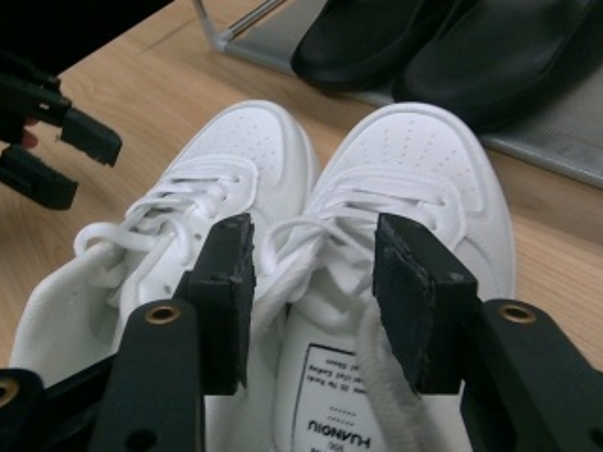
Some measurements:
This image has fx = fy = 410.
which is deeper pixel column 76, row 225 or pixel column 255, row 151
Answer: pixel column 76, row 225
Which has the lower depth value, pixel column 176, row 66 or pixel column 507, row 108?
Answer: pixel column 507, row 108
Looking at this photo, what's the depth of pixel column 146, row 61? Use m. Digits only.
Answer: 0.445
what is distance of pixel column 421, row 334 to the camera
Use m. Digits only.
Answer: 0.078
